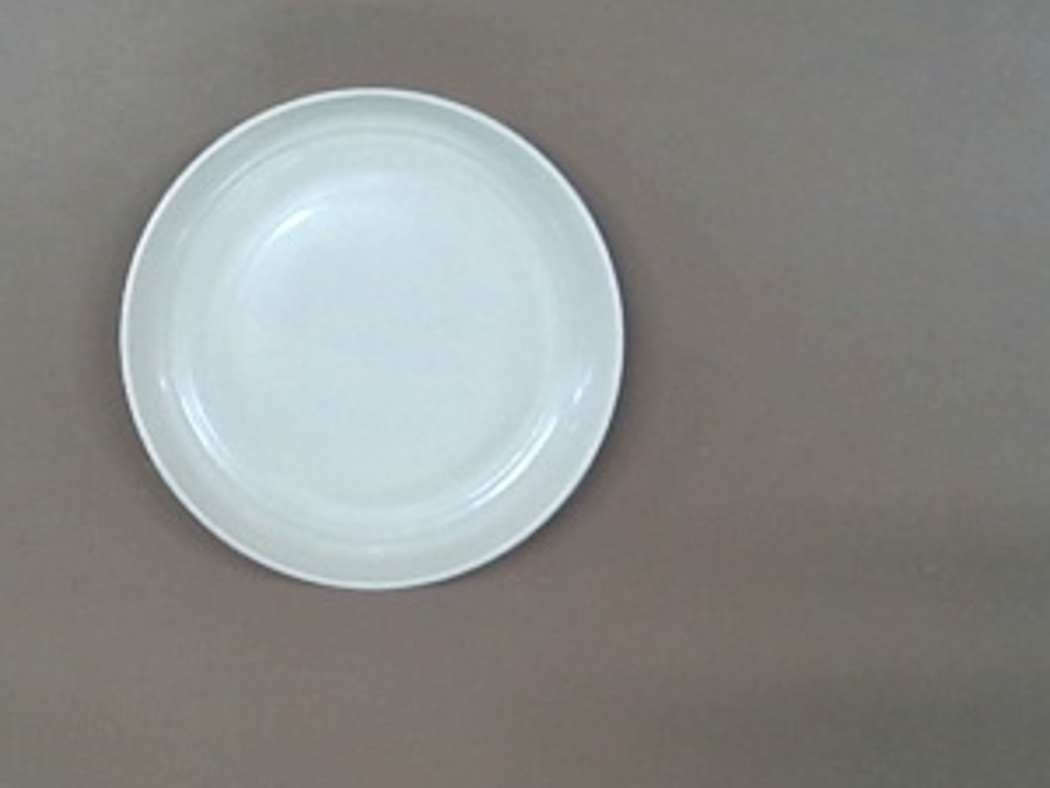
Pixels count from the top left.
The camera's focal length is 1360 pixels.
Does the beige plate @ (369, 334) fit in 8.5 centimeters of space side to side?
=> Nope
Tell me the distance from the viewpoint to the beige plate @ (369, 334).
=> About 21.8 inches.
